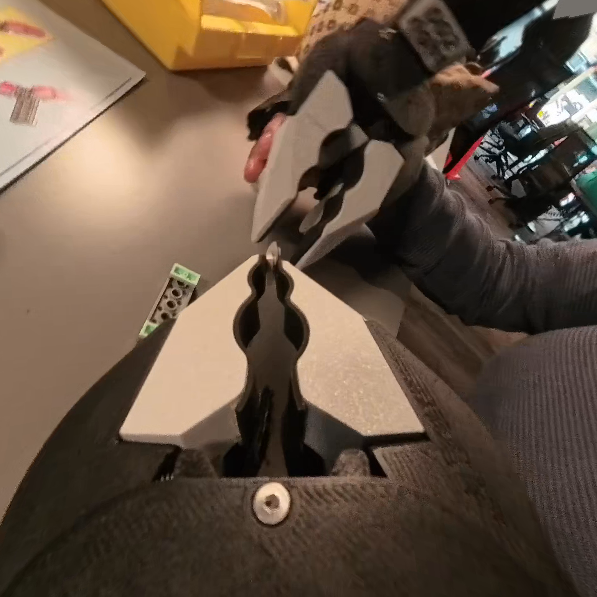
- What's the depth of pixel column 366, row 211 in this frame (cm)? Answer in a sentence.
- The range from the camera to pixel column 366, row 211 is 17 centimeters.
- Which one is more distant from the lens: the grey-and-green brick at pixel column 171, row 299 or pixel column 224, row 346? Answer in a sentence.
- Out of the grey-and-green brick at pixel column 171, row 299 and pixel column 224, row 346, the one further from the camera is the grey-and-green brick at pixel column 171, row 299.
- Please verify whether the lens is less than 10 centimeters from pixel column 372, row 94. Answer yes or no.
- no
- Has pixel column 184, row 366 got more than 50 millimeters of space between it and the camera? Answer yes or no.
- yes
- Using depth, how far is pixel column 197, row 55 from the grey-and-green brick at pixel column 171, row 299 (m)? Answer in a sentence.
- As the crow flies, pixel column 197, row 55 to the grey-and-green brick at pixel column 171, row 299 is 0.22 meters.
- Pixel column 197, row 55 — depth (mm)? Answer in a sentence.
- Seen from the camera, pixel column 197, row 55 lies at a depth of 252 millimeters.
